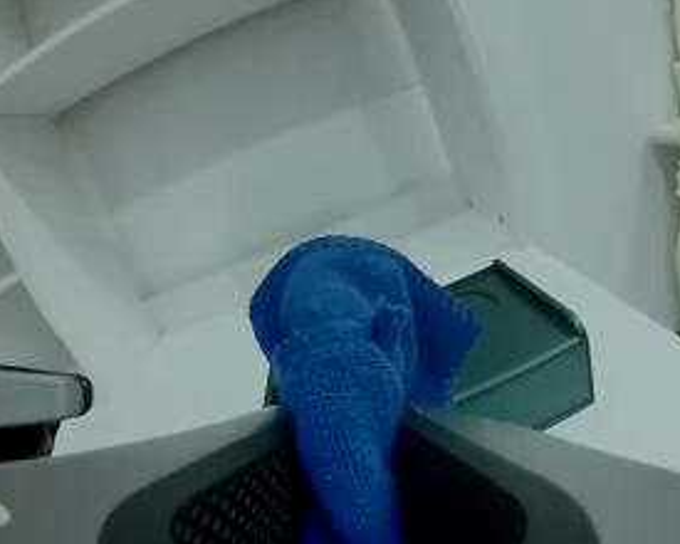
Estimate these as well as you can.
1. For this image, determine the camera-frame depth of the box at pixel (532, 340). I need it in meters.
Approximately 0.252 meters.
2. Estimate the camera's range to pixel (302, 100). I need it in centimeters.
It's roughly 64.8 centimeters from the lens.
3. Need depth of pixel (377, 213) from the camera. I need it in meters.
Pixel (377, 213) sits about 0.702 meters away.
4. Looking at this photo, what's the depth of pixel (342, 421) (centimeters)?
8.3 centimeters, roughly.
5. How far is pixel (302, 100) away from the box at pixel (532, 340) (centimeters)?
roughly 58.2 centimeters
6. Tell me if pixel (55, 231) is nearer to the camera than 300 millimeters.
No.
